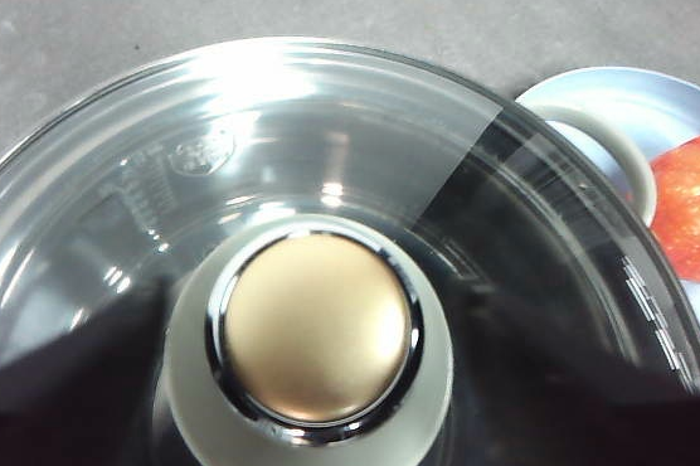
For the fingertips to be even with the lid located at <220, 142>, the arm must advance 5 in.
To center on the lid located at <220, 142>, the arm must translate left.
